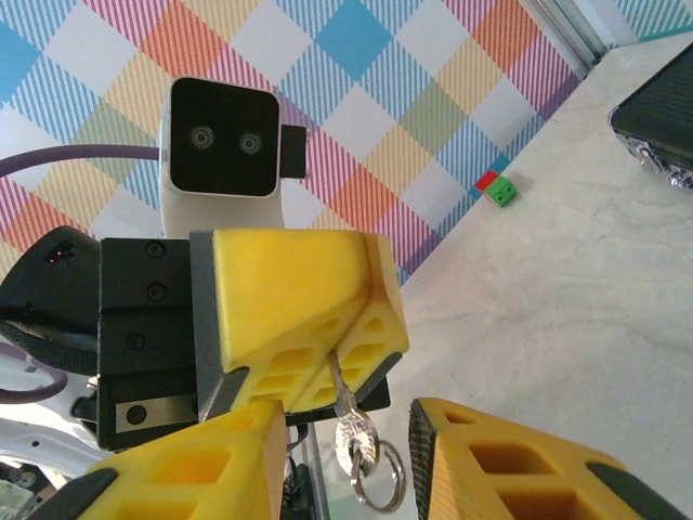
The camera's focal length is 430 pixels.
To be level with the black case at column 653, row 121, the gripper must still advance 310 millimetres.
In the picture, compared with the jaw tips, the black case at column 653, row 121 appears higher.
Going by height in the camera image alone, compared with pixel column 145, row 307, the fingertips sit lower.
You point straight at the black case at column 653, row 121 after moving 264 millimetres to the right and 20 millimetres up.
